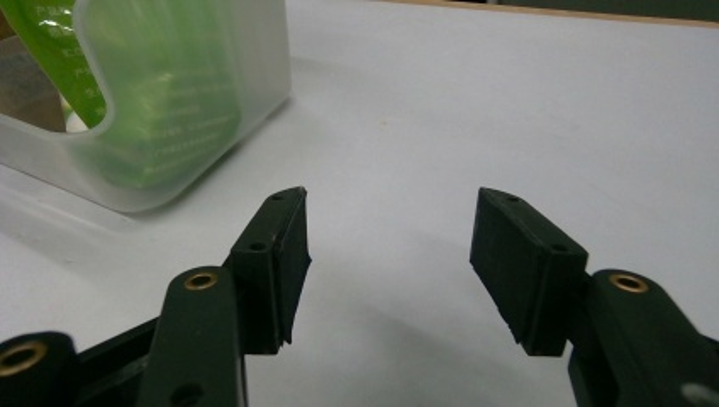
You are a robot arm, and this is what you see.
[request] Is the spot at pixel [273, 94] nearer the camera than the spot at pixel [524, 36] is?
[reply] yes
[request] Calculate the distance from the spot at pixel [46, 177] to the spot at pixel [440, 306]. Use a full sentence.
[reply] Measured point to point, the spot at pixel [46, 177] and the spot at pixel [440, 306] are 7.7 inches apart.
[request] how far away is the spot at pixel [689, 277] from the camera in this shot
Use a full sentence.
[reply] In this image, the depth of the spot at pixel [689, 277] is roughly 5.3 inches.
[request] Can you tell if the spot at pixel [236, 256] is more than 1.8 inches away from the camera?
[reply] yes
[request] What's the spatial distance between the spot at pixel [126, 194] and the spot at pixel [273, 94]? Use a full sentence.
[reply] The real-world distance between the spot at pixel [126, 194] and the spot at pixel [273, 94] is approximately 3.8 inches.
[request] Quick check: how far is the spot at pixel [524, 36] from the spot at pixel [236, 256]? Use a full sentence.
[reply] Measured point to point, the spot at pixel [524, 36] and the spot at pixel [236, 256] are 12.0 inches apart.
[request] what depth is the spot at pixel [46, 177] at
Use a full sentence.
[reply] The distance between the lens and the spot at pixel [46, 177] is 7.1 inches.
[request] For this image, is the camera closer to the spot at pixel [126, 194] or not, when compared with the spot at pixel [440, 306]?
[reply] no
